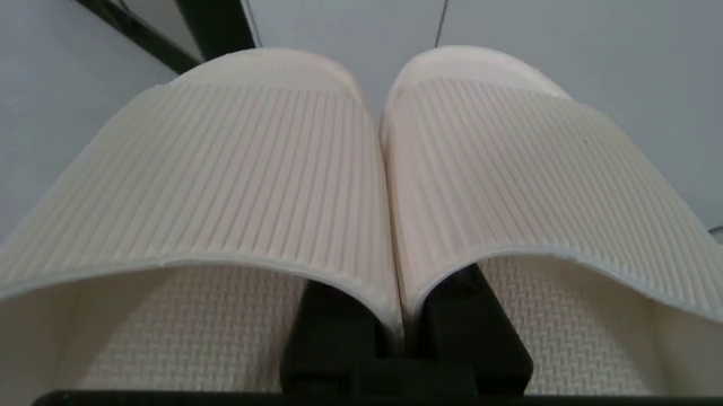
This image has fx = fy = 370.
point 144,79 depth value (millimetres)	965
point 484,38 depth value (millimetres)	473
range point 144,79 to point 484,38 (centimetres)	88.7
